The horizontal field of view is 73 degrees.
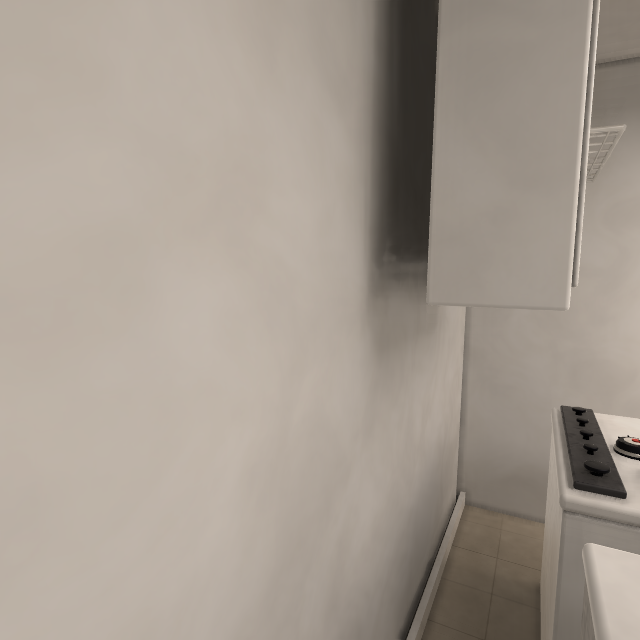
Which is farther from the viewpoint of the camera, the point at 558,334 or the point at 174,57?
the point at 558,334

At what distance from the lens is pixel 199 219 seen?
574 millimetres

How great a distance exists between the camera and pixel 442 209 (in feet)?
3.259

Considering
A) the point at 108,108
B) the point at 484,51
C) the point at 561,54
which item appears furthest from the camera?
the point at 484,51

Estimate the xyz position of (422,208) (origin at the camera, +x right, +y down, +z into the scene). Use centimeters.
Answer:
(38.8, -42.2, 163.1)

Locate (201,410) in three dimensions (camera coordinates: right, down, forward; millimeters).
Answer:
(-165, 126, 600)

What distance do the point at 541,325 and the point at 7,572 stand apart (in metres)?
2.750

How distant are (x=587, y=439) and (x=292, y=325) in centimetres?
134.9

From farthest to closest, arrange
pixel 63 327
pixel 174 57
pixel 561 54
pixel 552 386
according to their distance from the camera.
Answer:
pixel 552 386, pixel 561 54, pixel 174 57, pixel 63 327

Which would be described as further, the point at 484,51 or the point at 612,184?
the point at 612,184

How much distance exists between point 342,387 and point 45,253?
2.464 ft

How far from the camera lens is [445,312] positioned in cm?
217.4

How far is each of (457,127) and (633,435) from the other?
147.8 centimetres

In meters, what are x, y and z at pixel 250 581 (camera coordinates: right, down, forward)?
(-0.119, 0.447, 0.737)

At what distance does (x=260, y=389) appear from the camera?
2.389ft

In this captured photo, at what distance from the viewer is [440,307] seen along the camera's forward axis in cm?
205.3

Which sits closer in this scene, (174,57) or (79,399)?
(79,399)

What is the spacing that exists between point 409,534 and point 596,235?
1.930 meters

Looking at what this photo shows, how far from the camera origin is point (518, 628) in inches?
73.97

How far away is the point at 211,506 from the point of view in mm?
632

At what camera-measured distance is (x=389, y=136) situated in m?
1.241

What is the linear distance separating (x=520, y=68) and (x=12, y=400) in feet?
3.441

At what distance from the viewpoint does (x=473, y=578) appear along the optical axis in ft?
7.174
